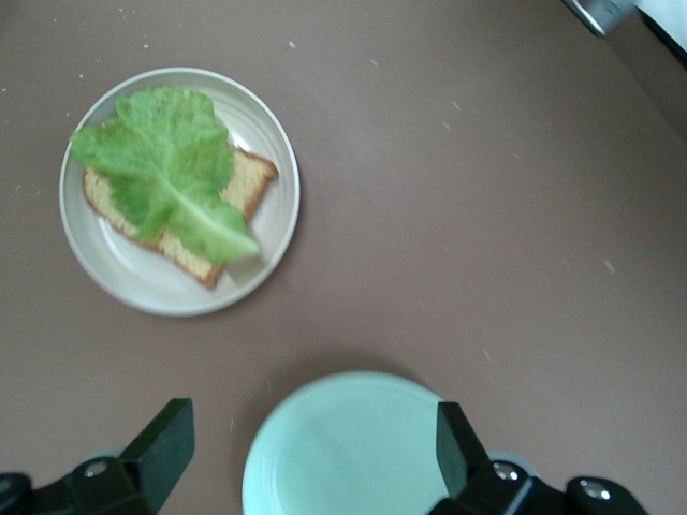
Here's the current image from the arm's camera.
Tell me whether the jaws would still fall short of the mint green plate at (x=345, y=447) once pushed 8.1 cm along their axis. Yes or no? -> yes
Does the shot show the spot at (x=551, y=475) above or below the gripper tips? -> In the shot, the spot at (x=551, y=475) is below the gripper tips.
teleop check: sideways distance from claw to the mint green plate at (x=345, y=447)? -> Probably 1.2 cm to the right.
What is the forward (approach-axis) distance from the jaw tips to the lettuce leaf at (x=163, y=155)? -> That'd be 16.7 cm.
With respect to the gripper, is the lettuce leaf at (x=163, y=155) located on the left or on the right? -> My answer: left.
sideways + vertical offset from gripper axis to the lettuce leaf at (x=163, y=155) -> The gripper should go 12.6 cm to the left and 12.1 cm up.
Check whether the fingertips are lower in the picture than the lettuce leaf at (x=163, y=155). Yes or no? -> Yes.
